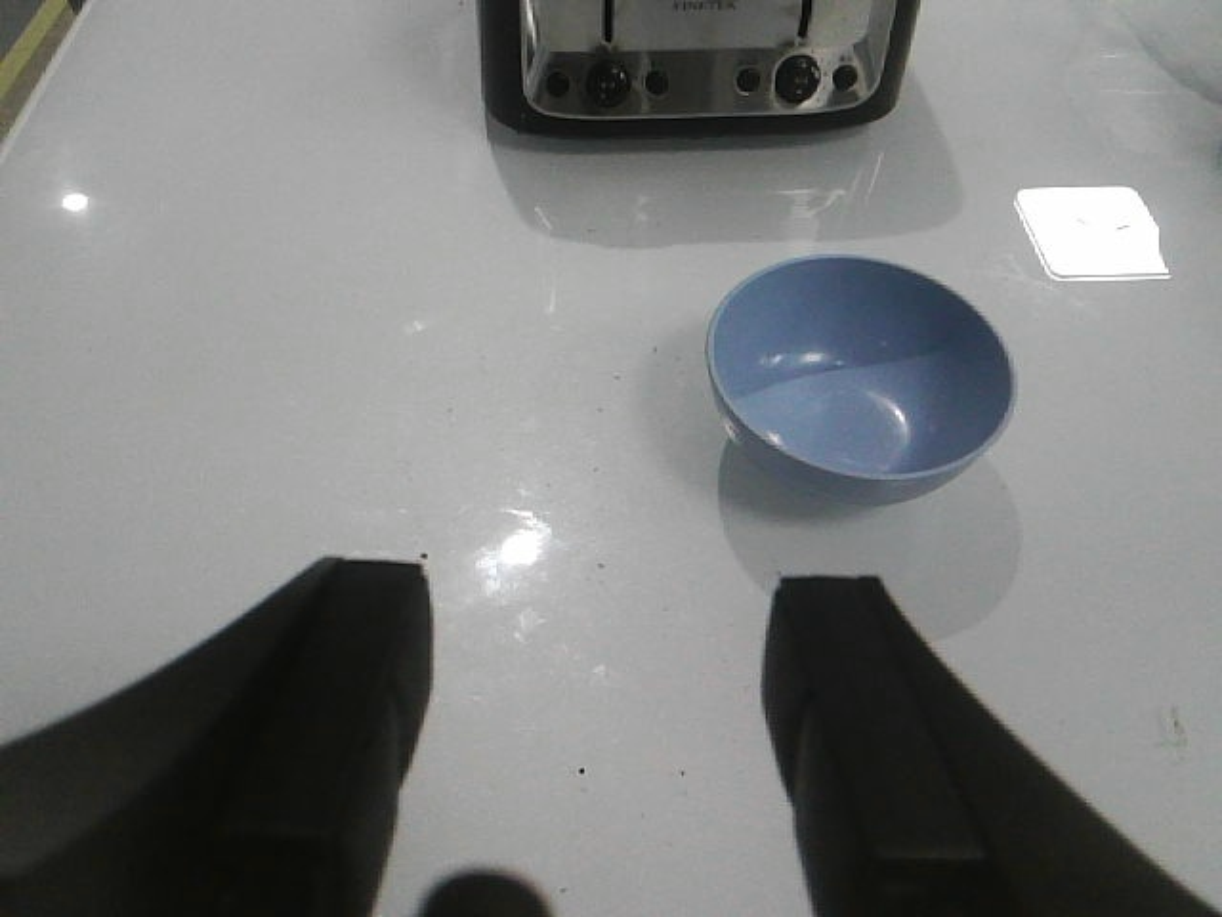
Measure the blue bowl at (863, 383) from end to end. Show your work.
Physical size ≈ 13.2 cm
Edge pixels: (708, 329), (1002, 427)
Apparent size = sqrt((1002 - 708)^2 + (427 - 329)^2) = 310 px
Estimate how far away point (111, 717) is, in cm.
7.9
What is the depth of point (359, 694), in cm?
9.0
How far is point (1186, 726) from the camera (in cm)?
36.8
